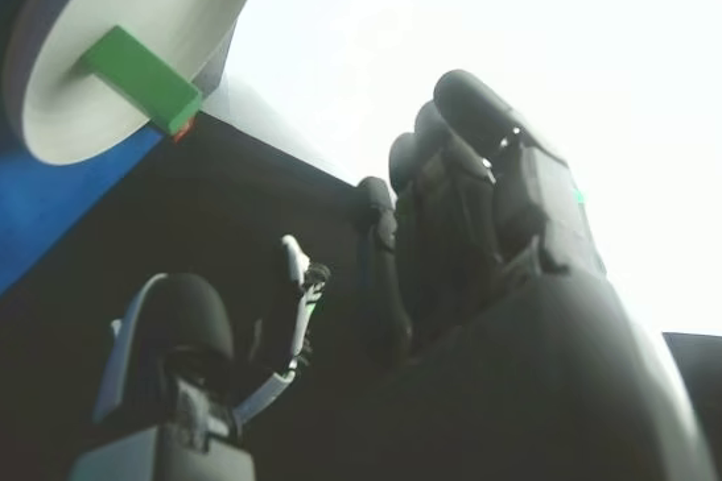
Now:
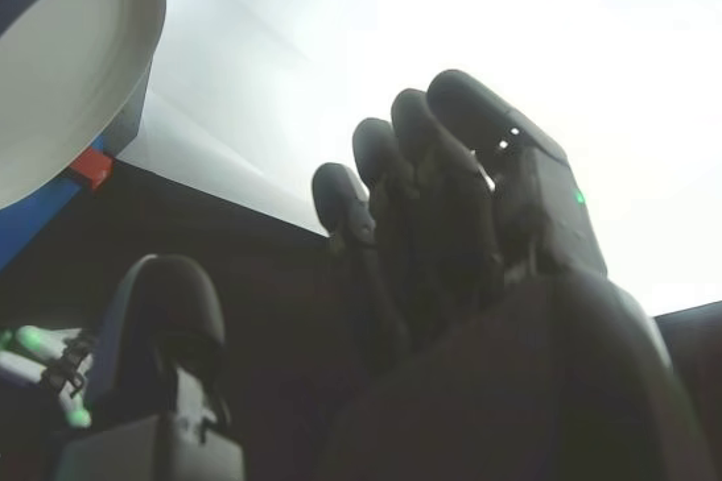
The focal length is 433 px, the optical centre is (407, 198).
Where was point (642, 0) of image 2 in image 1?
out of view
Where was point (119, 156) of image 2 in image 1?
[202, 107]
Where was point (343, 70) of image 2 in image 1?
[444, 31]
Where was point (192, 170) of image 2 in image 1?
[269, 127]
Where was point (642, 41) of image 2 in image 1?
out of view
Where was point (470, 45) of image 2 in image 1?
[602, 10]
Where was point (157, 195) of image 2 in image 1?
[235, 150]
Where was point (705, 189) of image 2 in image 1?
out of view
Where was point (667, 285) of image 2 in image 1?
out of view
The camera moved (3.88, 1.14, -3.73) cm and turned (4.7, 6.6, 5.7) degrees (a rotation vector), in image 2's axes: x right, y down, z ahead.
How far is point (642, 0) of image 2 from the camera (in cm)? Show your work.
Match in image 1: out of view, so can't triangulate
Estimated depth ≈ 35.5 cm
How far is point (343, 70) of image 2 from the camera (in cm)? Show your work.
Match in image 1: (444, 31)
Lens distortion: small
Corrected for the turn = (444, 31) rotated by (-4.7, -6.6, -5.7) degrees = (379, 70)
Parallax in x = 379 − 343 = 36 px
Pixels from centre = 379 − 407 = -28 px
Depth = (focal length × move right − pixels from centre × move ahead) / parallax = (433 × 3.88 − (-28) × (-3.73)) / 36 = (1680.04 − 104.44) / 36 = 1575.6 / 36 = 43.8 cm
